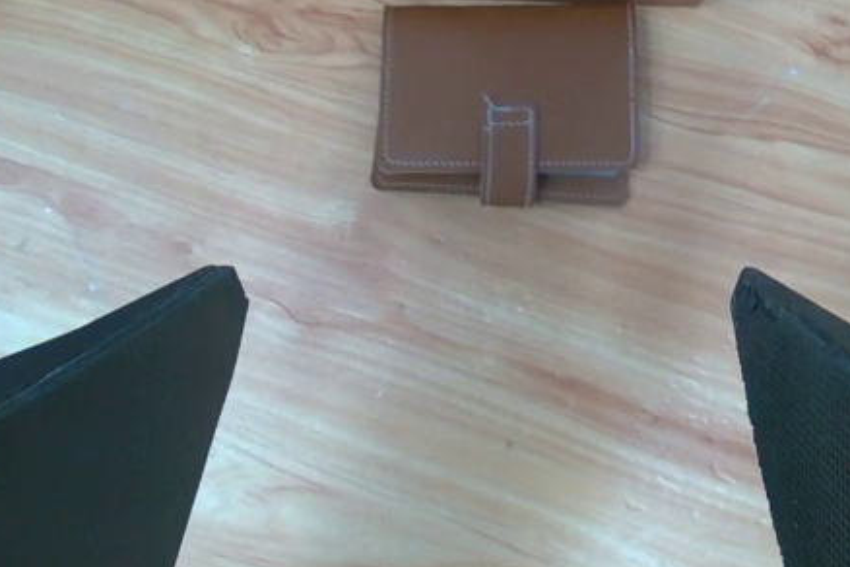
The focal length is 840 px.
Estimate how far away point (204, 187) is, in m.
0.354
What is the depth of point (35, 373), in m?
0.095
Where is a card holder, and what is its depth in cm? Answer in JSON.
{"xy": [509, 76], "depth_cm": 33.4}
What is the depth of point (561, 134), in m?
0.330
